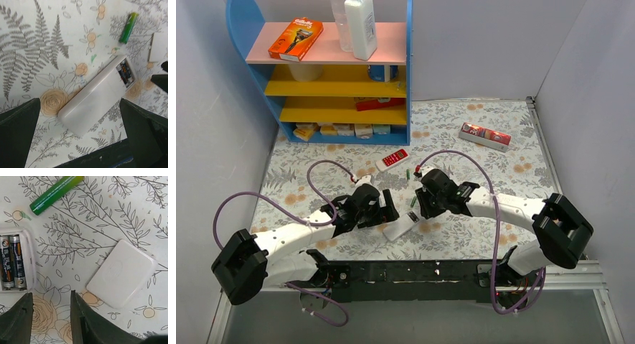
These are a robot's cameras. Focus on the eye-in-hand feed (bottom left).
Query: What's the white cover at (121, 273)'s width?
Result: ~0.049 metres
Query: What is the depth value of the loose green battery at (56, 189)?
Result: ~0.152 metres
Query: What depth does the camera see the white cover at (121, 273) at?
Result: ~0.168 metres
